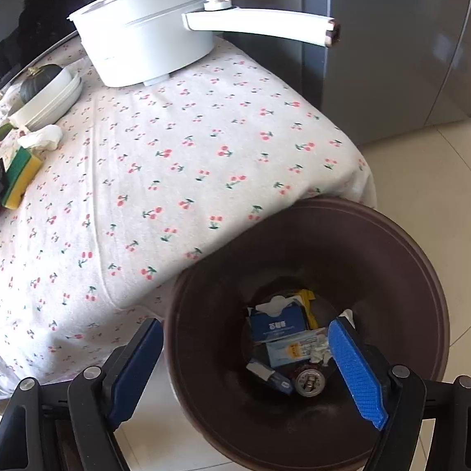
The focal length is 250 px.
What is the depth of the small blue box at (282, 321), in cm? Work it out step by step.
Actual size ≈ 8.2 cm
Endpoints: (251, 327), (304, 317)
Size in the image = √((304 - 251)² + (327 - 317)²) = 54 px
Distance = focal length · actual size / size in the image = 250 · 8.2 / 54 = 38.0 cm
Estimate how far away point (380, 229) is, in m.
0.219
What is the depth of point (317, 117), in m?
0.239
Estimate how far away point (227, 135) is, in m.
0.238
